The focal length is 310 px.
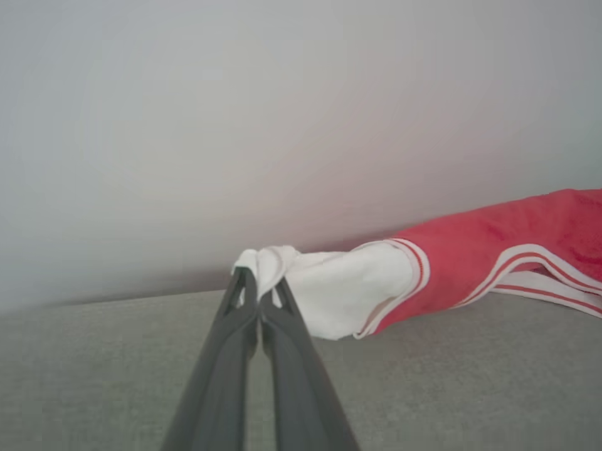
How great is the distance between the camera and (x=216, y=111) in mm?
225

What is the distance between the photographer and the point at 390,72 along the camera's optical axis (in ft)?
0.766

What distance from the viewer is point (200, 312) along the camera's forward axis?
0.223 metres

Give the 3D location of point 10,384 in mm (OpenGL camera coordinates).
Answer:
(-181, -101, -168)

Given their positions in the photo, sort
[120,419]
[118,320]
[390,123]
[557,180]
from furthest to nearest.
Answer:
1. [557,180]
2. [390,123]
3. [118,320]
4. [120,419]

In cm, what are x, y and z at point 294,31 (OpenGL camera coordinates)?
(-0.4, 12.9, -20.0)

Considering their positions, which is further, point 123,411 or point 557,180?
point 557,180

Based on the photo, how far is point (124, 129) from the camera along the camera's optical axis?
220mm

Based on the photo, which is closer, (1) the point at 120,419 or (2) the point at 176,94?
(1) the point at 120,419

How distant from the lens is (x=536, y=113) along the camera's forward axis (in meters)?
0.297

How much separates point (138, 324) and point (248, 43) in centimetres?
20.8

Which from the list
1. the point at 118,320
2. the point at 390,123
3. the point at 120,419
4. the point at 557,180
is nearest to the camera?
the point at 120,419

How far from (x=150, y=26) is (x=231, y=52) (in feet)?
0.184

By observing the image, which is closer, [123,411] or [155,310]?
[123,411]

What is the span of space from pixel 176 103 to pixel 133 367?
0.184m

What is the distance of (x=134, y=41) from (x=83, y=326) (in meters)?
0.200

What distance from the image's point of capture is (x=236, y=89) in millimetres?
215

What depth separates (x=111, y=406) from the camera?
16.8 cm

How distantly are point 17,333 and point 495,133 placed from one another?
1.414 ft

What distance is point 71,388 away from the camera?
17.2cm

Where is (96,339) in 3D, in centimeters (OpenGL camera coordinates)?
(-14.0, -7.9, -19.5)

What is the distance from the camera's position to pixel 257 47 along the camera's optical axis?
0.652ft

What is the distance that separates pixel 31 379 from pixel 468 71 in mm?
378
